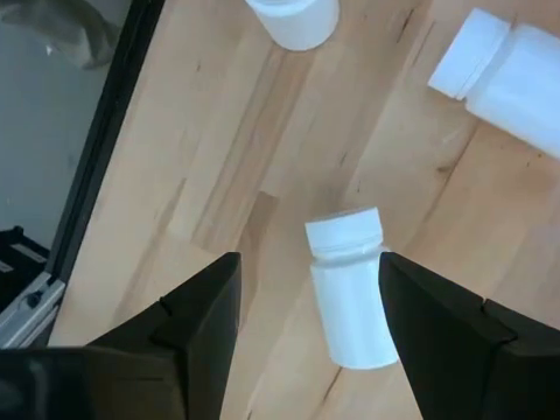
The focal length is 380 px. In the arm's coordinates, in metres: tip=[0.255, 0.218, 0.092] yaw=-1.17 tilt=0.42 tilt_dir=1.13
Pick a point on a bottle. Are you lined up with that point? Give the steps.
Bottle: pixel (537, 86)
Spot straight below the gripper: (342, 247)
Error right in the picture ≈ 0.074 m
Error up in the picture ≈ 0.065 m
Picture right, in the arm's axes = (cos(yaw), sin(yaw)) = (cos(-1.17), sin(-1.17)) = (0.390, -0.921)
Picture up, in the arm's axes = (-sin(yaw), cos(yaw)) = (0.921, 0.390)
Move = error right × picture right + error up × picture up = 0.074 × (0.390, -0.921) + 0.065 × (0.921, 0.390) = (0.089, -0.043) m
Goal = tip + move = (0.255, 0.218) + (0.089, -0.043) = (0.344, 0.175) m
Length of the move = √(0.089² + (-0.043)²) = 0.099 m
Lined up (within 0.02 m)? 0.099 ≥ 0.02, so no
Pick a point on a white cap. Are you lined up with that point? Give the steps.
White cap: pixel (485, 29)
Spot straight below the gripper: (342, 247)
Error right in the picture ≈ 0.055 m
Error up in the picture ≈ 0.090 m
Picture right, in the arm's axes = (cos(yaw), sin(yaw)) = (cos(-1.17), sin(-1.17)) = (0.390, -0.921)
Picture up, in the arm's axes = (-sin(yaw), cos(yaw)) = (0.921, 0.390)
Move = error right × picture right + error up × picture up = 0.055 × (0.390, -0.921) + 0.090 × (0.921, 0.390) = (0.104, -0.016) m
Goal = tip + move = (0.255, 0.218) + (0.104, -0.016) = (0.359, 0.202) m
Length of the move = √(0.104² + (-0.016)²) = 0.105 m
Lined up (within 0.02 m)? 0.105 ≥ 0.02, so no
